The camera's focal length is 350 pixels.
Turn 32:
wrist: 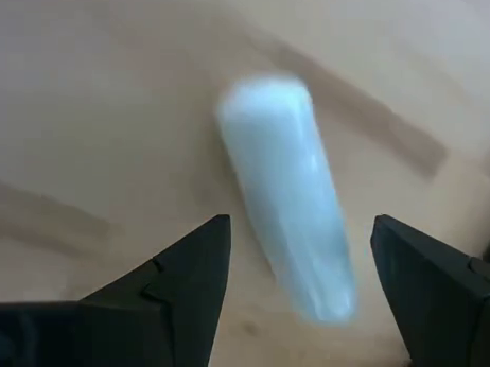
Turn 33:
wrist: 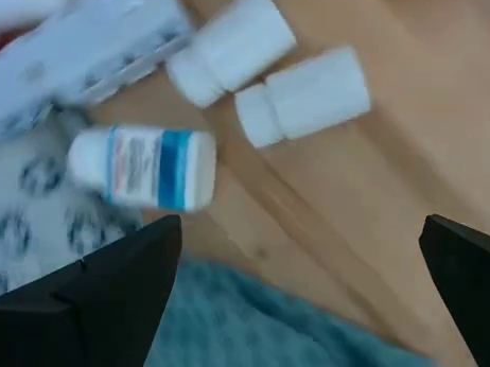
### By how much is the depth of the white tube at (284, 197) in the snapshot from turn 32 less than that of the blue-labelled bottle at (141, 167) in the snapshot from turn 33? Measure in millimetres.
93 mm

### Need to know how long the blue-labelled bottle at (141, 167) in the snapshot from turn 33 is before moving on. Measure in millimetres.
93 mm

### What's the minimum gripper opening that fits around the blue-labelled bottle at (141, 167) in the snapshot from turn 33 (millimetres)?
49 mm

